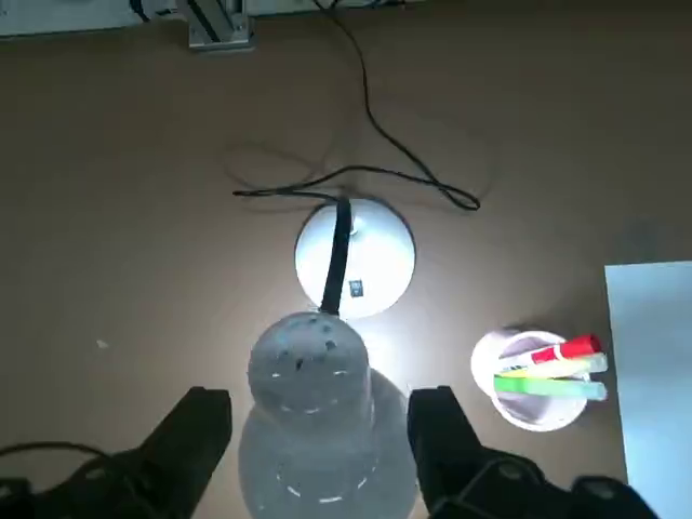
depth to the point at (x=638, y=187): 48 centimeters
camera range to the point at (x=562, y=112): 49 centimeters
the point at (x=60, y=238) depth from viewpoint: 53 centimeters
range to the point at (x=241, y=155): 52 centimeters
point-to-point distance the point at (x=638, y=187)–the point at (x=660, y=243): 7 centimeters
